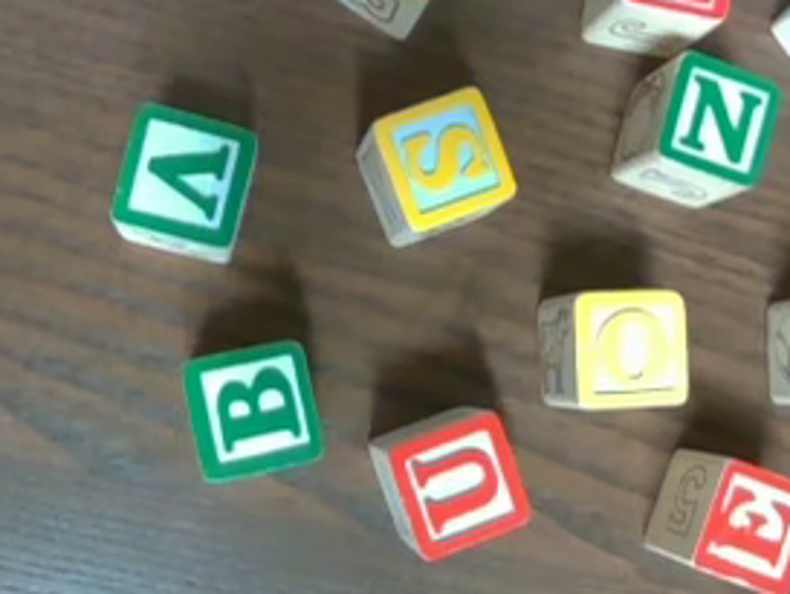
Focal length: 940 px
**Question:** Jaw opening for the yellow block at (435, 140)?
**Answer:** approximately 3.0 cm

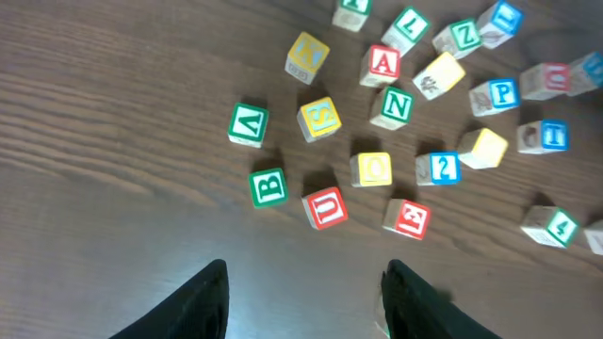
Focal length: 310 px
**Question:** Jaw opening for the wooden cube at (308, 52)?
**Answer:** approximately 3.0 cm

